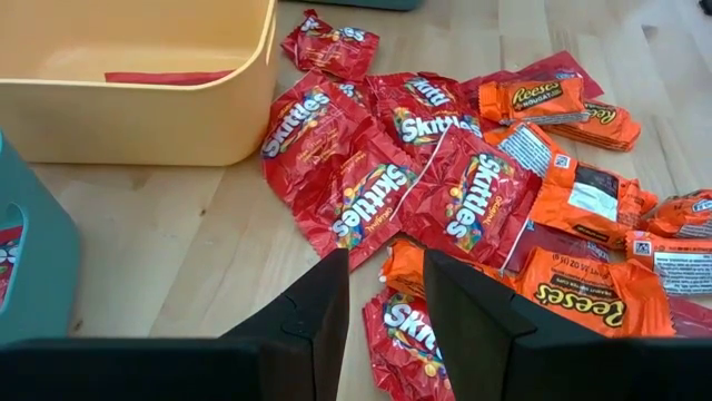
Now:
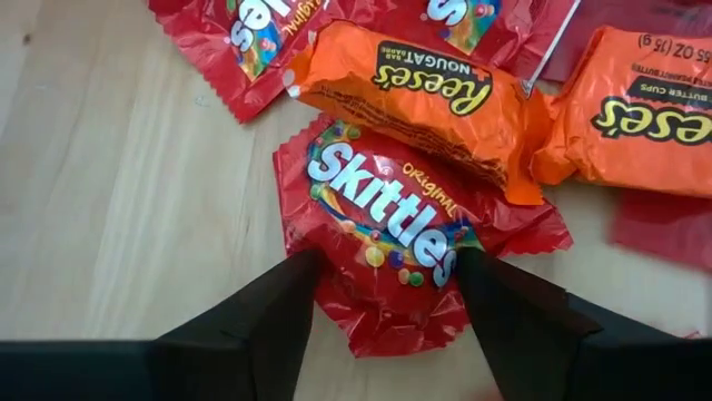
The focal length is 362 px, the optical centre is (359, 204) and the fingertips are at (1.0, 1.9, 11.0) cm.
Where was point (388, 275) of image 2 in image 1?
[438, 382]
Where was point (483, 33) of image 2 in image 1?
[475, 243]
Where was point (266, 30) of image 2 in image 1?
[357, 227]
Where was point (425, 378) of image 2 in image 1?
out of view
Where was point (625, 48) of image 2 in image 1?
[547, 259]
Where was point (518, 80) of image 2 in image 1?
[496, 270]
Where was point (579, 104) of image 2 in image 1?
[527, 285]
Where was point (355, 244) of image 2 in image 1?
[418, 362]
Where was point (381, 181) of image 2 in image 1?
[429, 326]
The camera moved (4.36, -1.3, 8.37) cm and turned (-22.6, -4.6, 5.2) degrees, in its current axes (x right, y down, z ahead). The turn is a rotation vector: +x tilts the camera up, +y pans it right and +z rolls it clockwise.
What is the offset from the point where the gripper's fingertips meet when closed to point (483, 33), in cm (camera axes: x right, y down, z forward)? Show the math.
In image 1: (475, 243)
Lens distortion: small
With the camera's turn undone = (475, 243) rotated by (22.6, 4.6, -5.2) degrees = (511, 83)
Disparity in y = 83 - 33 = 50 px
Pixels from centre = 83 - 204 = -121 px
Depth = (focal length · move down - pixels from centre · move ahead) / disparity = (362 · (-1.3) - (-121) · 8.37) / 50 = (-470.6 - (-1012.77)) / 50 = 542.17 / 50 = 10.8 cm
Right of the camera = (x - centre x) · depth / focal length = (483 - 359) · 10.8 / 362 = 3.7 cm
Down from the camera = (y - centre y) · depth / focal length = (33 - 204) · 10.8 / 362 = -5.1 cm
From the fingertips = (right, down, depth) - fingertips = (3.7, -5.1, 10.8) - (1.0, 1.9, 11.0) = (2.7, -7.0, -0.2) cm
Between the fingers? no
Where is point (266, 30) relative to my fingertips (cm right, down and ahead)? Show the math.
In image 1: (357, 227)
Lens distortion: small
With the camera's turn undone = (357, 227) rotated by (22.6, 4.6, -5.2) degrees = (383, 78)
Disparity in x = 383 - 266 = 117 px
Pixels from centre = 383 - 359 = 24 px
Depth = (focal length · move right - pixels from centre · move ahead) / disparity = (362 · 4.36 - 24 · 8.37) / 117 = (1578.32 - 200.88) / 117 = 1377.44 / 117 = 11.8 cm
Right of the camera = (x - centre x) · depth / focal length = (266 - 359) · 11.8 / 362 = -3.0 cm
Down from the camera = (y - centre y) · depth / focal length = (30 - 204) · 11.8 / 362 = -5.7 cm
From the fingertips = (right, down, depth) - fingertips = (-3.0, -5.7, 11.8) - (1.0, 1.9, 11.0) = (-4.0, -7.6, 0.8) cm
Between the fingers? no
